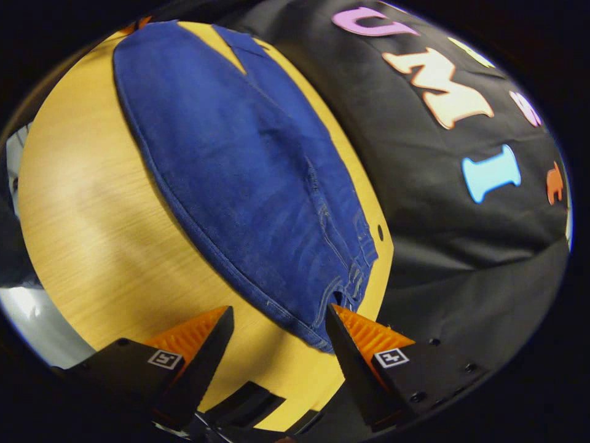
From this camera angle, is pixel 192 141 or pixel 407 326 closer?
pixel 192 141

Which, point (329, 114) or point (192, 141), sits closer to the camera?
point (192, 141)

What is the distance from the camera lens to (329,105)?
0.575 m

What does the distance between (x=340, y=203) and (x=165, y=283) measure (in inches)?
12.72

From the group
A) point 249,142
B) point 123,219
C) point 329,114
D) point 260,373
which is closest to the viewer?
point 123,219

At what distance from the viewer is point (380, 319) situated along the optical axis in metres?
0.696

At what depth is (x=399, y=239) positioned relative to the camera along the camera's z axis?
0.723 m

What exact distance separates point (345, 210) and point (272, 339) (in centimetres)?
28.5

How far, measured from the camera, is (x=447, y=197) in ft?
1.725

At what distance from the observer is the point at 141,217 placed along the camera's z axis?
0.108 meters

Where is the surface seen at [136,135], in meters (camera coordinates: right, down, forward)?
(-0.127, -0.083, 0.106)

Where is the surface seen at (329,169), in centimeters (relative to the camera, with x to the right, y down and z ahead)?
(6.7, -11.3, 36.2)

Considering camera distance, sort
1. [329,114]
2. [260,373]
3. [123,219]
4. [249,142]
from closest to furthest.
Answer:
[123,219], [260,373], [249,142], [329,114]

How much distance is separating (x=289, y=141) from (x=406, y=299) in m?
0.853

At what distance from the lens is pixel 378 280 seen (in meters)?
0.462

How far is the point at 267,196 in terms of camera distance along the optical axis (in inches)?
8.35

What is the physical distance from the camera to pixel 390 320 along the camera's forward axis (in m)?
0.666

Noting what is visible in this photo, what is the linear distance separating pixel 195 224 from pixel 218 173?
2.30 inches

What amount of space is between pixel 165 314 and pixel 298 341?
0.159 metres

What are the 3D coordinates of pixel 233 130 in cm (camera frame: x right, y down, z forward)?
(-6.6, -11.5, 18.8)

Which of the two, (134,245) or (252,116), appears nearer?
(134,245)

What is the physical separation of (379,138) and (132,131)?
0.656 meters

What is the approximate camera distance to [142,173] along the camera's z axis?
0.113 metres
